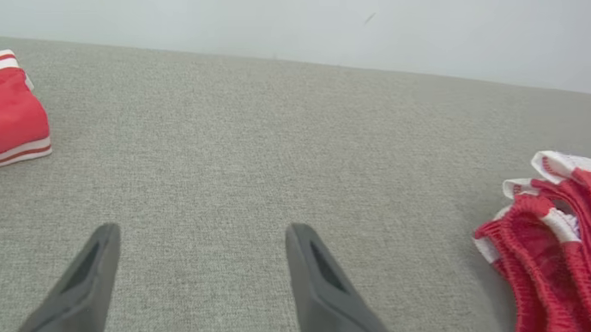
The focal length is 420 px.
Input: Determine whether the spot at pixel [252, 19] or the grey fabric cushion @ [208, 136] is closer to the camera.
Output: grey fabric cushion @ [208, 136]
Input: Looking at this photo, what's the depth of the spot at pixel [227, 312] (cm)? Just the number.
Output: 18.7
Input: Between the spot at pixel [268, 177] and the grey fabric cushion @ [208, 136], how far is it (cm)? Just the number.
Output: 5.1
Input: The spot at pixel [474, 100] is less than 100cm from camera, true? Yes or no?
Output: Yes.
